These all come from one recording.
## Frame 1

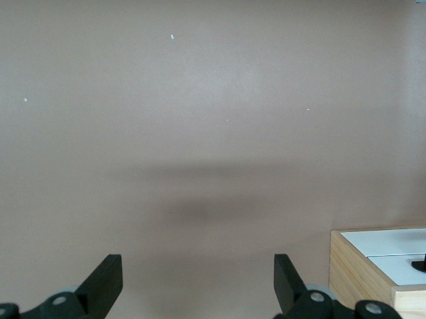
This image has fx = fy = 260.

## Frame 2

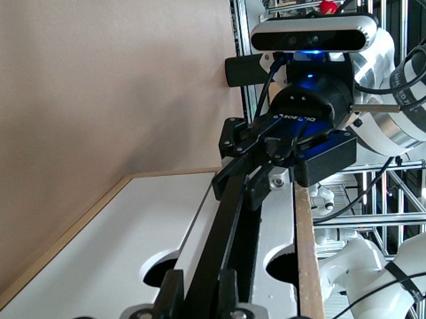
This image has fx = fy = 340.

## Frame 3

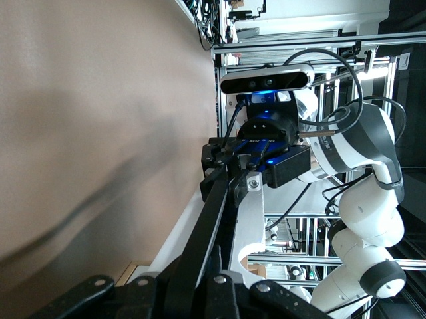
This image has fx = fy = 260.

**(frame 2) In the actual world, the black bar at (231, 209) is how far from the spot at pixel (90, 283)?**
4.3 in

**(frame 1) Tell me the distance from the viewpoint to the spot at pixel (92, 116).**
20.3 in

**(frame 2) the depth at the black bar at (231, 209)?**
8.6 in

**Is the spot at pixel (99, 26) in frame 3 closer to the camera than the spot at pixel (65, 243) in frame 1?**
yes

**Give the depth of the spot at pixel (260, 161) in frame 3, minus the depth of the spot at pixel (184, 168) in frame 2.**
-15.4 in

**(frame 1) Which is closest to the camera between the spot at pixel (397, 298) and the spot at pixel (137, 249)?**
the spot at pixel (397, 298)

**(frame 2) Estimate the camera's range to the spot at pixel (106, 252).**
10.5 in

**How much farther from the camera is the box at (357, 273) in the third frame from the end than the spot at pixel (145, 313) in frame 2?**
13.6 in

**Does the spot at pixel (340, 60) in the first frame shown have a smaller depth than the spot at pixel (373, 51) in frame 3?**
yes

